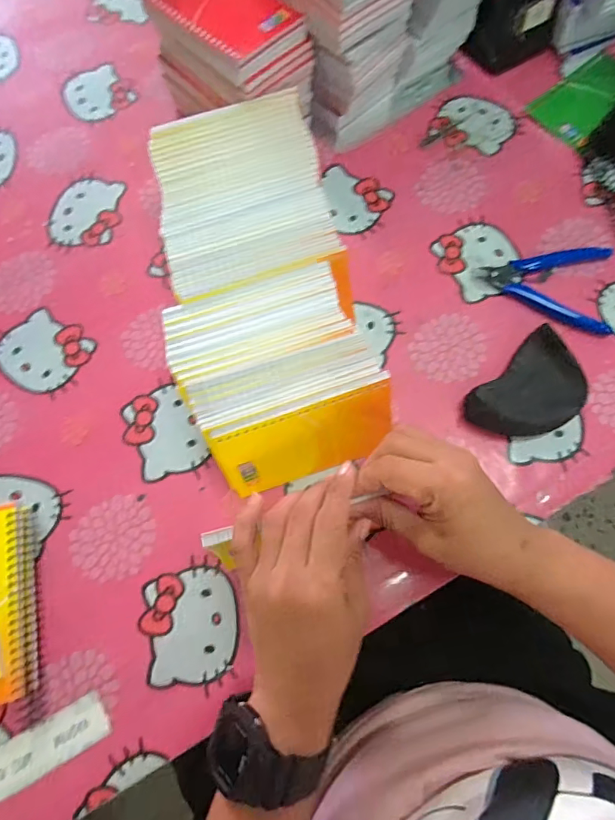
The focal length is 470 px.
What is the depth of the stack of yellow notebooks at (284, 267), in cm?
39.6
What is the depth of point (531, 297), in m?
0.429
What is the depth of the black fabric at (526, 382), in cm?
39.1
